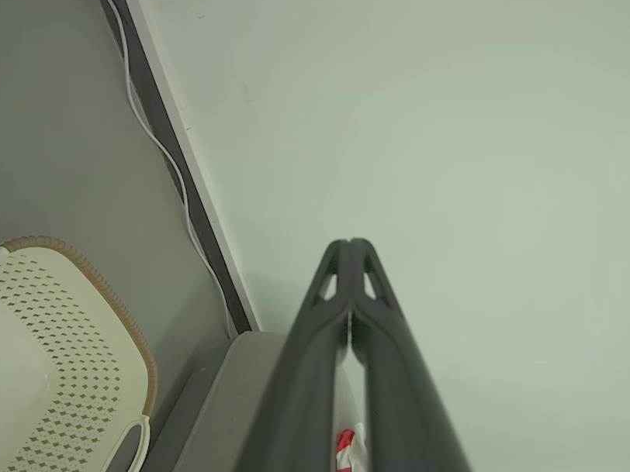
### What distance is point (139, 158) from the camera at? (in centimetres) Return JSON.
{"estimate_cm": 62.4}

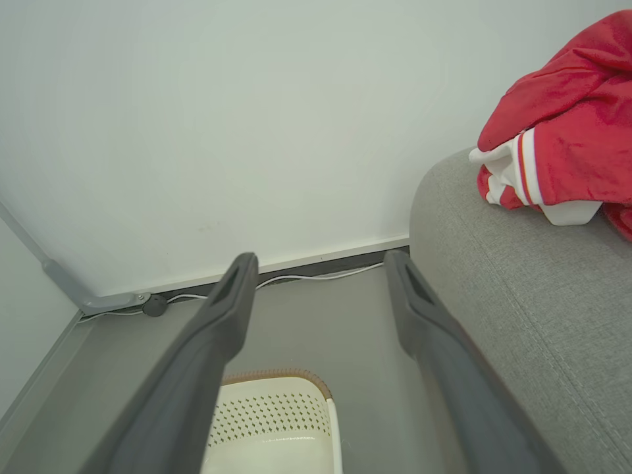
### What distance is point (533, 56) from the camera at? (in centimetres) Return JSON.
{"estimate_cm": 52.4}

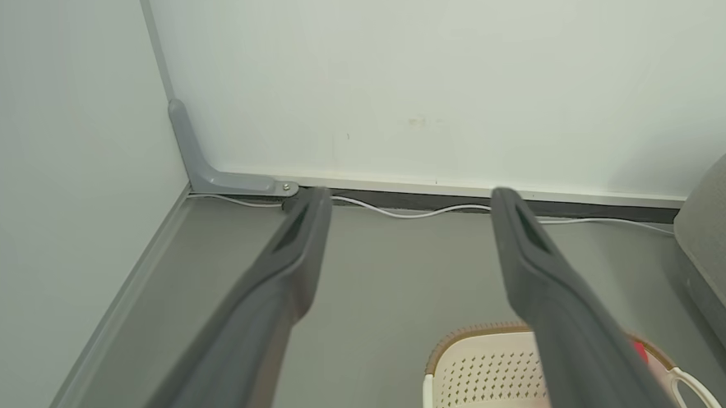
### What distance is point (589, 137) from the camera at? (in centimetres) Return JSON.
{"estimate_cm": 65.9}

